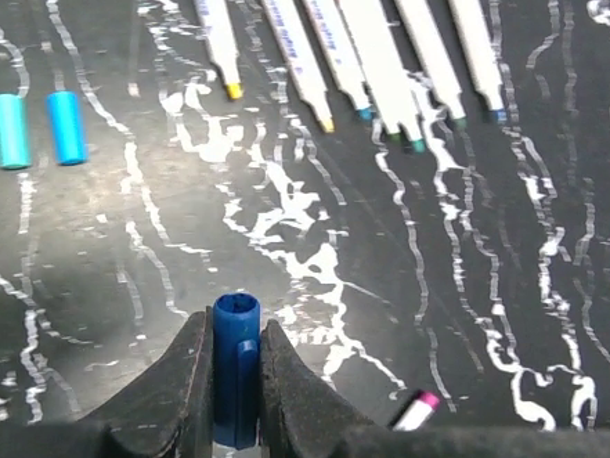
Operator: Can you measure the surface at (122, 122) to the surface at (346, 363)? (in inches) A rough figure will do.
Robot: about 7 in
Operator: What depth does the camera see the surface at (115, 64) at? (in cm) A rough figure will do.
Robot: about 25 cm
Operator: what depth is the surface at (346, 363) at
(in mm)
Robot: about 297 mm
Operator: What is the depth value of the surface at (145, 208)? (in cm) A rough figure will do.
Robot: about 25 cm
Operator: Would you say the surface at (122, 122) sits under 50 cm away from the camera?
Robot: yes
